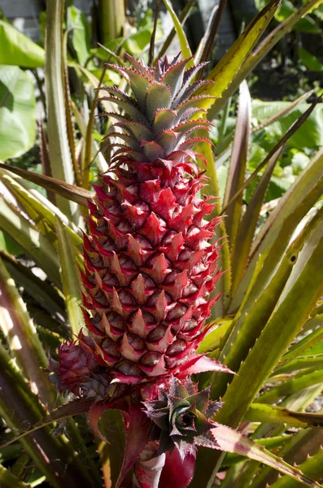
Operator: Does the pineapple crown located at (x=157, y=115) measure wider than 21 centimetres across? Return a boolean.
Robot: false
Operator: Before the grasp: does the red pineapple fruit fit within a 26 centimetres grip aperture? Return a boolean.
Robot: true
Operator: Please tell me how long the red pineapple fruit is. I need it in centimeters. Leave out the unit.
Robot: 26.1
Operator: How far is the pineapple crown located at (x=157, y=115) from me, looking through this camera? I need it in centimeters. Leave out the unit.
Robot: 51.6
